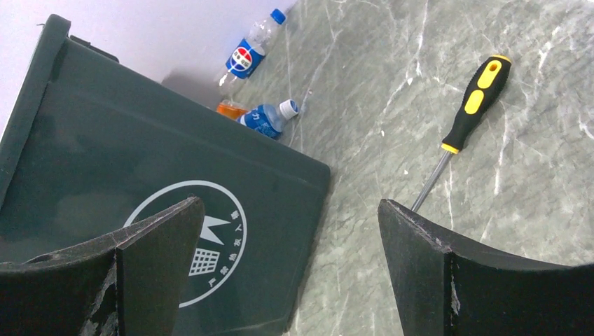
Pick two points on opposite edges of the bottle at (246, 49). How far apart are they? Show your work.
Real span ≈ 5.9 cm
Edges: (239, 44), (260, 60)
Span in the image = √((260 − 239)² + (60 − 44)²) = 26 px
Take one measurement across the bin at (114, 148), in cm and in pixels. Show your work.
Real span ≈ 33.4 cm
Edges: (6, 129), (308, 255)
Span in the image = √((308 − 6)² + (255 − 129)²) = 327 px
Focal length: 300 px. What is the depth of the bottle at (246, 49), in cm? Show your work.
Distance = focal length × real span / span in the image = 300 × 5.9 / 26 = 68.1 cm
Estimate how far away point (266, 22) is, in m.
0.658
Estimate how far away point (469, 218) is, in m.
0.298
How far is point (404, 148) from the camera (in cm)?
37.3
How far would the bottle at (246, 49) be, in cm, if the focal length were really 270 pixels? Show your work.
Distance = focal length × real span / span in the image = 270 × 5.9 / 26 = 61.3 cm
